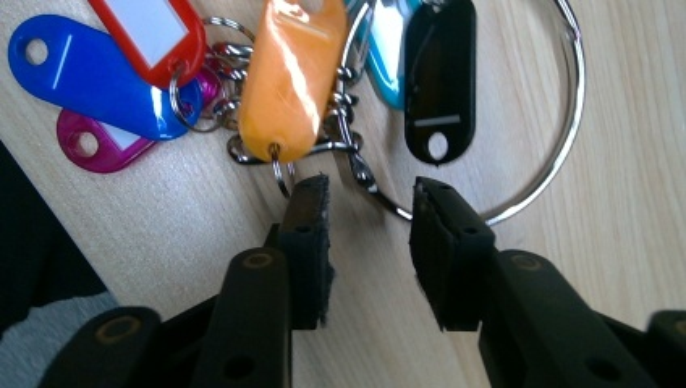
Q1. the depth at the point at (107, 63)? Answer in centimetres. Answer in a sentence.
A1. The distance between the lens and the point at (107, 63) is 9.1cm.

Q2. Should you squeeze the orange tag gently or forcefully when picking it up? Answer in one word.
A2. Gently

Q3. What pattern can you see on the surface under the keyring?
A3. It has a pale, streaky wood grain.

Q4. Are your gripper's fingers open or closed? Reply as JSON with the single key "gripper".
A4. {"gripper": "open"}

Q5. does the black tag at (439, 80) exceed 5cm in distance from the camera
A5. yes

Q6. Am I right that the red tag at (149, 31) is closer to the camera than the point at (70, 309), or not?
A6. yes

